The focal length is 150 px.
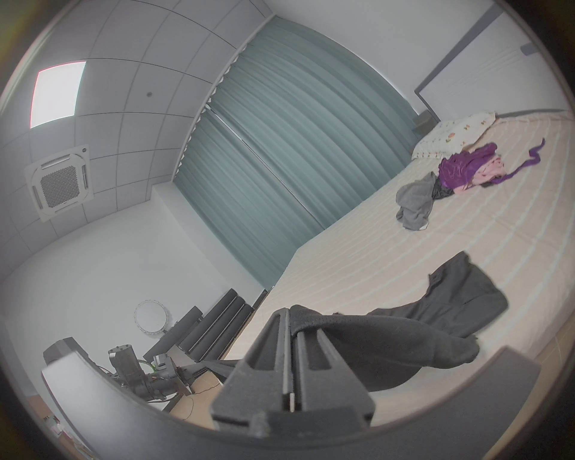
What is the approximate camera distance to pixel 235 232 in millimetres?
2496

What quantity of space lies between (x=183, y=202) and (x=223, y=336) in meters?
2.404

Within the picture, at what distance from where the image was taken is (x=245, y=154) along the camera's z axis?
1.903 m

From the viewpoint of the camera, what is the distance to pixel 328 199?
5.799 ft

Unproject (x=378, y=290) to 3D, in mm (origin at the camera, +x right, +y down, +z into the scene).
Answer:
(286, 188, 425)

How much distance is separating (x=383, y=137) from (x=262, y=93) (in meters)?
1.495

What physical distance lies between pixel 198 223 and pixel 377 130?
9.863 feet

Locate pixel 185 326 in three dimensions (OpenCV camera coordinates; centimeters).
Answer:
(-134.6, 126.9, 162.0)

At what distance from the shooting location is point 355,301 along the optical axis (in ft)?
1.533

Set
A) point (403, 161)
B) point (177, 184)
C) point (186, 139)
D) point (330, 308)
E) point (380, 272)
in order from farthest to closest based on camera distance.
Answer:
point (177, 184)
point (186, 139)
point (403, 161)
point (330, 308)
point (380, 272)

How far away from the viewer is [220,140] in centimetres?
194.4

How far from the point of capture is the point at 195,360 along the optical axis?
142.7 centimetres

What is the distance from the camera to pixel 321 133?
1.506 meters

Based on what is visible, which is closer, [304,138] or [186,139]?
[304,138]

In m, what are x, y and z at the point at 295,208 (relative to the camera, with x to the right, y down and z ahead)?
(0.102, -0.279, 1.958)

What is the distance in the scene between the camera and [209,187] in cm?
234.2

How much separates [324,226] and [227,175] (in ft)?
5.113

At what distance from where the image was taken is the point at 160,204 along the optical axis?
2346 mm

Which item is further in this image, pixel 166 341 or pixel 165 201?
pixel 165 201

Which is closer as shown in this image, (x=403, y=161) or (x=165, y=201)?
(x=403, y=161)

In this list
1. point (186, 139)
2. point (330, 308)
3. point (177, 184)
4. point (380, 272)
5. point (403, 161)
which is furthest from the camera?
point (177, 184)

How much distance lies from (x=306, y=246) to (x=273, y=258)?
37.37 inches

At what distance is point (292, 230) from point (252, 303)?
4.867ft
